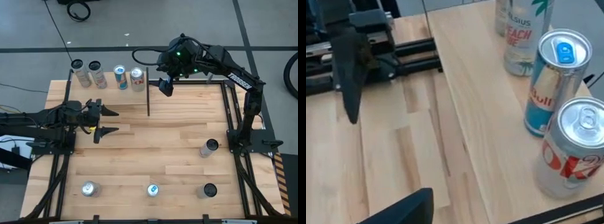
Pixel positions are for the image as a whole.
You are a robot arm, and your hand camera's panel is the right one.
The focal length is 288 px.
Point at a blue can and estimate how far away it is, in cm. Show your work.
Pixel: (556, 80)
Endpoints: (531, 78), (577, 88)
Span in the image = sqrt((577 - 531)**2 + (88 - 78)**2) = 47 px
Physical span ~ 4.9 cm
Depth = focal length * physical span / span in the image = 288 * 4.9 / 47 = 30.0 cm
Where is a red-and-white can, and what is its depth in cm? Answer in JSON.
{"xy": [578, 147], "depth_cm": 24.4}
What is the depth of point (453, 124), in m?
0.564
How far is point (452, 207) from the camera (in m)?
0.489
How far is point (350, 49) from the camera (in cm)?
26.3
